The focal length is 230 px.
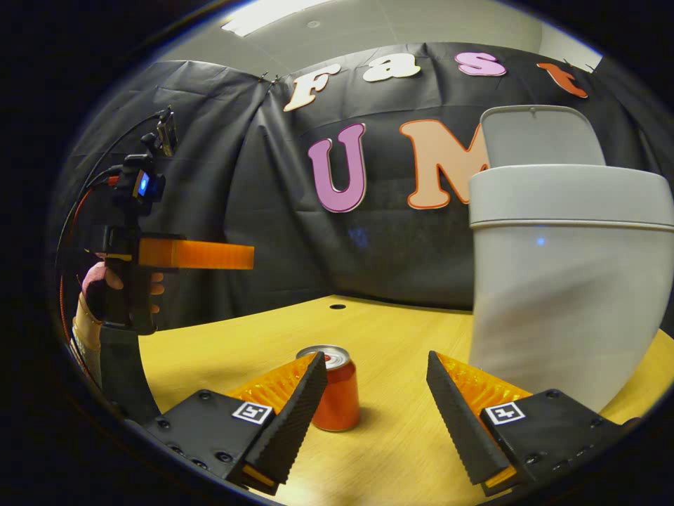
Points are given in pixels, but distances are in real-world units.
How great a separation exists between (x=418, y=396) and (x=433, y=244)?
18.67 inches

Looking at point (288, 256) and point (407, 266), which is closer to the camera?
point (407, 266)

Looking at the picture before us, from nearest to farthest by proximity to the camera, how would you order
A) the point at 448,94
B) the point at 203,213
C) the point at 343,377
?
the point at 343,377
the point at 448,94
the point at 203,213

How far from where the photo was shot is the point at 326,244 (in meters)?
0.809

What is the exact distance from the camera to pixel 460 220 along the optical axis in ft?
1.770

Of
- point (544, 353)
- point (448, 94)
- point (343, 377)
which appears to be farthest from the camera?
point (448, 94)

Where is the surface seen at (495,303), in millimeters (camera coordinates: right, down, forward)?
(119, 44, 136)

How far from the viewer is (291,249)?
0.881 meters

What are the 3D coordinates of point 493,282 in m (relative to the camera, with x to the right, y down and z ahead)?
(0.117, 0.025, 0.137)

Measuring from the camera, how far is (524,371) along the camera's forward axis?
0.360ft

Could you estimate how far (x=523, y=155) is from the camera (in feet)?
0.691

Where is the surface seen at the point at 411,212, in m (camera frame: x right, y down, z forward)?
(0.211, -0.135, 0.613)

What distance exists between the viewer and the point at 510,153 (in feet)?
0.737

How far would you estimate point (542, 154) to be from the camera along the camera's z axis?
18.8cm

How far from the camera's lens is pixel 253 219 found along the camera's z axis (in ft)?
2.749

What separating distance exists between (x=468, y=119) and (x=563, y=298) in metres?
0.643

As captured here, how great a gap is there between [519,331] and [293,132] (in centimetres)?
99.2

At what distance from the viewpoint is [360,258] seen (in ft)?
2.453

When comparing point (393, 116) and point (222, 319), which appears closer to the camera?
point (393, 116)

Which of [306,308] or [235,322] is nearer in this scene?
[235,322]

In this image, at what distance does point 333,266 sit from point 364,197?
0.991 feet

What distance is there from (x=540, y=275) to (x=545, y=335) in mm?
56

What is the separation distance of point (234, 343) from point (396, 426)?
37.8cm
